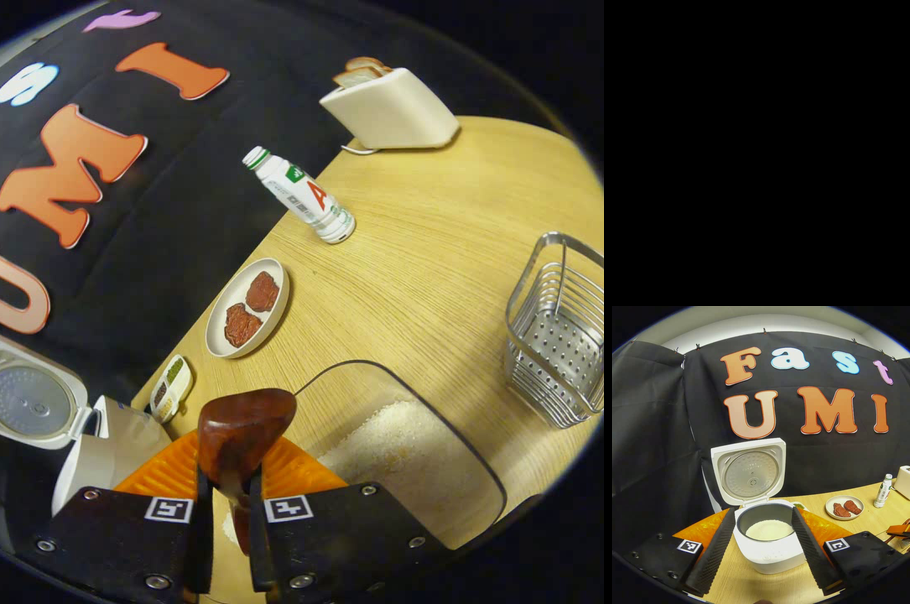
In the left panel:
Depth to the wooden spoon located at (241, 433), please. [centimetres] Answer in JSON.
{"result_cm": 7.2}

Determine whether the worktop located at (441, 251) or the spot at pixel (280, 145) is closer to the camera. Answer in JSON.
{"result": "worktop located at (441, 251)"}

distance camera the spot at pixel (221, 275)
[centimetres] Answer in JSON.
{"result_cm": 70.2}

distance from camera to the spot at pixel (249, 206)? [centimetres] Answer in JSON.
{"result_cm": 63.0}

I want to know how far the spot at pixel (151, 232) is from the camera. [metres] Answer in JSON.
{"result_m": 0.562}

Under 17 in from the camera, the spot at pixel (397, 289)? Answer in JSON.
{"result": true}

